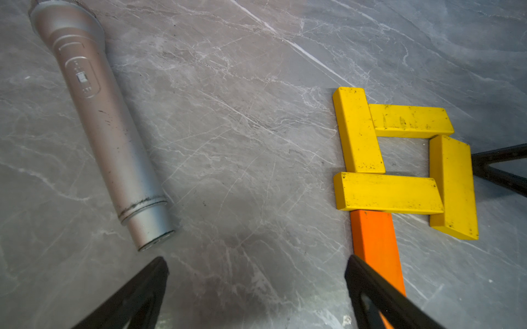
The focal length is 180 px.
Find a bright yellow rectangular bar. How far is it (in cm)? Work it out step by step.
Location: (451, 160)
Endpoints: (453, 139), (454, 236)
Span in the image = sqrt((454 - 453)**2 + (236 - 139)**2) = 97 px
True span ~ 9.2 cm
Depth = focal length * true span / span in the image = 180 * 9.2 / 97 = 17.1 cm
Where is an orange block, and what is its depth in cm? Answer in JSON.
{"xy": [376, 248], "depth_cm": 14.4}
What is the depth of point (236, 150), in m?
0.175
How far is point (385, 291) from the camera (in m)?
0.071
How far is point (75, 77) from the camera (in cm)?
14.3
